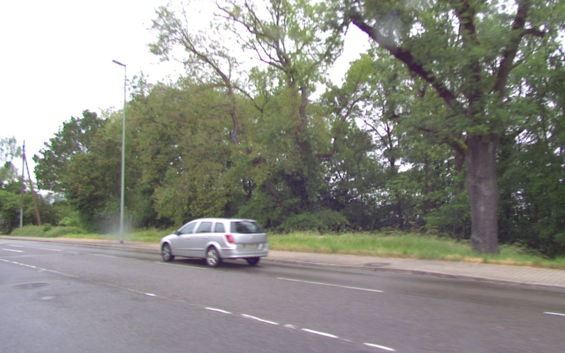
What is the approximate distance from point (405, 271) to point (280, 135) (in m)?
20.1

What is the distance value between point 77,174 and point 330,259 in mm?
37867

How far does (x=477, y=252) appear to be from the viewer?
51.2ft

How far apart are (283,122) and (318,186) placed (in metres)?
5.04

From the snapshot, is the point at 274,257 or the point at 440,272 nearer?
the point at 440,272

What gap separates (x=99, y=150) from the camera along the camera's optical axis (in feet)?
150

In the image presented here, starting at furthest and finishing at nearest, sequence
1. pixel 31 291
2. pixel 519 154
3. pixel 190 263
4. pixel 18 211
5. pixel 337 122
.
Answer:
pixel 18 211 > pixel 337 122 > pixel 519 154 > pixel 190 263 > pixel 31 291

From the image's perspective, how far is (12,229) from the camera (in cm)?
5287

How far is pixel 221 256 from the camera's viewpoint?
12.6 meters

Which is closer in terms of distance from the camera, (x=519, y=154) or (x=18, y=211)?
(x=519, y=154)

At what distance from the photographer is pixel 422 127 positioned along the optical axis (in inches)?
628

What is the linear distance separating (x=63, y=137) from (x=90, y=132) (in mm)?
2951

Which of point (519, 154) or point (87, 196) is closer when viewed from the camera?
point (519, 154)

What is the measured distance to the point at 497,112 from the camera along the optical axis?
13716 millimetres

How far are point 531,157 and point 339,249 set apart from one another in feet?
58.4

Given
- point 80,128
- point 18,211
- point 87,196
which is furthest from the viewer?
point 80,128

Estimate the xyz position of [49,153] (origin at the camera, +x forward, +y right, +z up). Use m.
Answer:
(53.40, -26.90, 2.50)

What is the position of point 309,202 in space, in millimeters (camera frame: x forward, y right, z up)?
(33403, 2099, -1918)

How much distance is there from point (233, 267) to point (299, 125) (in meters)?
19.3

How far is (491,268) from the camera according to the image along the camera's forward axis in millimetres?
11210

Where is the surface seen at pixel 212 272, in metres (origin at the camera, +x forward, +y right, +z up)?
(12.17, -1.93, -2.63)

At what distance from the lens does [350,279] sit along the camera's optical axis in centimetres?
1045

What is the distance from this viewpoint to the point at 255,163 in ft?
103
